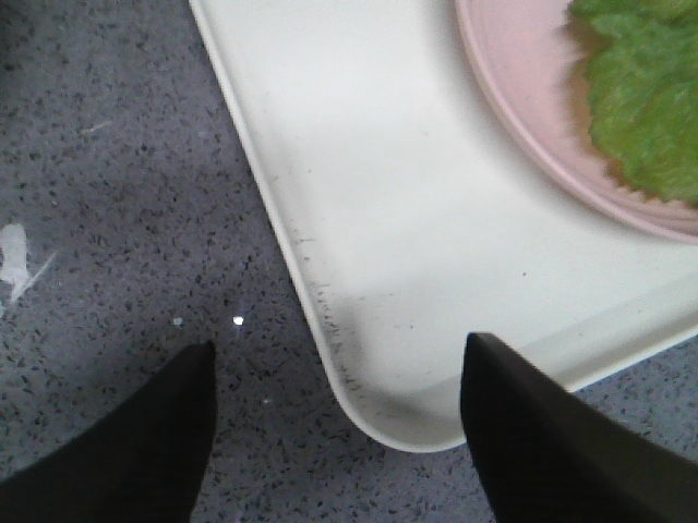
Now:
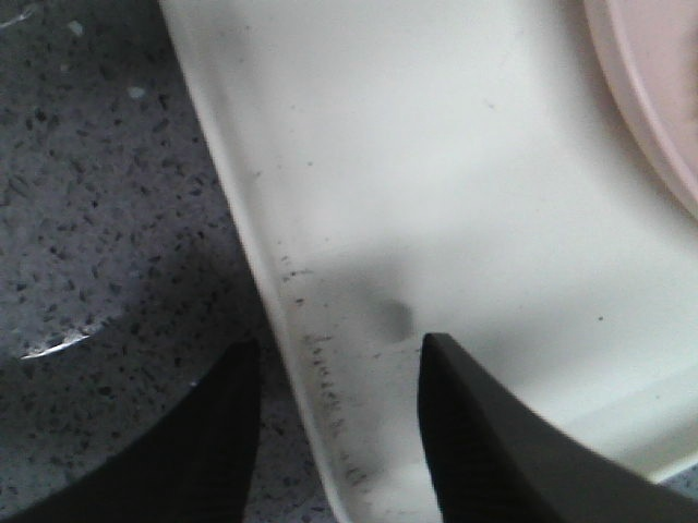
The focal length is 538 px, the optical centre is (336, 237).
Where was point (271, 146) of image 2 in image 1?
[285, 159]
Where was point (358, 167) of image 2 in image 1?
[342, 171]
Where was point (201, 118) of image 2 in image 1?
[242, 142]
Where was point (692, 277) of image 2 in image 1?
[588, 244]
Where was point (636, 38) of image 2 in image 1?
[516, 86]
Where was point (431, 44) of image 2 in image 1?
[384, 96]
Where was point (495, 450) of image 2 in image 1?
on the gripper
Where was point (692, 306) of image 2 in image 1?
[593, 266]
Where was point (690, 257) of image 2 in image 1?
[584, 230]
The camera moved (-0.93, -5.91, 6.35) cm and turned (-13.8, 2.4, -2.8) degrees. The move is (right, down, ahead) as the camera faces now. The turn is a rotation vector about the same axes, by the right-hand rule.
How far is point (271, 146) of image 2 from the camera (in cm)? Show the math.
Same point in image 1: (285, 159)
Lens distortion: small
With the camera's turn undone = (285, 159) rotated by (13.8, -2.4, 2.8) degrees = (265, 15)
Parallax in y = 15 - 146 = -131 px
Pixels from centre = 15 - 237 = -222 px
Depth = (focal length · move down - pixels from centre · move ahead) / parallax = (538 · (-5.91) - (-222) · 6.35) / (-131) = (-3179.58 - (-1409.7)) / (-131) = -1769.88 / (-131) = 13.5 cm
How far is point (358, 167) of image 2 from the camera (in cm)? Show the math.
Same point in image 1: (342, 171)
Lens distortion: small
With the camera's turn undone = (342, 171) rotated by (13.8, -2.4, 2.8) degrees = (326, 33)
Parallax in y = 33 - 167 = -134 px
Pixels from centre = 33 - 237 = -204 px
Depth = (focal length · move down - pixels from centre · move ahead) / parallax = (538 · (-5.91) - (-204) · 6.35) / (-134) = (-3179.58 - (-1295.4)) / (-134) = -1884.18 / (-134) = 14.1 cm
